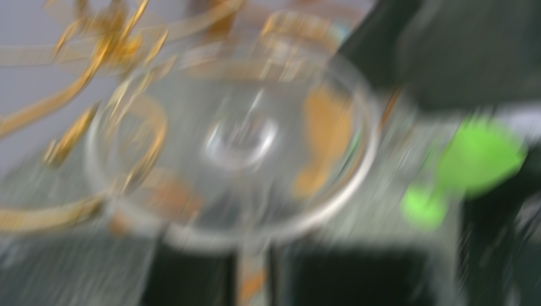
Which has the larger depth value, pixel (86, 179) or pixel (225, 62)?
pixel (86, 179)

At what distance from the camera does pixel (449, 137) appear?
roughly 357mm

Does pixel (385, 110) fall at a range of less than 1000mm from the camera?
yes

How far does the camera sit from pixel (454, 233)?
roughly 454mm

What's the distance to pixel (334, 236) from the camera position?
roughly 431mm

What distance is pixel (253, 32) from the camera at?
roughly 745mm

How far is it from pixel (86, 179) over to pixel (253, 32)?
roughly 540mm

